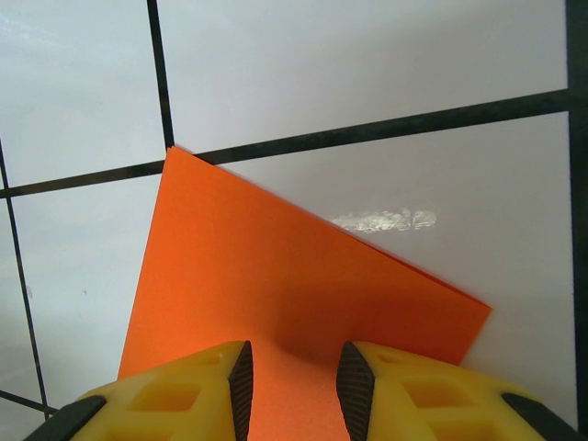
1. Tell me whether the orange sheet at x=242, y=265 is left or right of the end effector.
left
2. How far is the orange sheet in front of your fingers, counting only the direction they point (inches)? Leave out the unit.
0.8
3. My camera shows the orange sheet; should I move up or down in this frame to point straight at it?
up
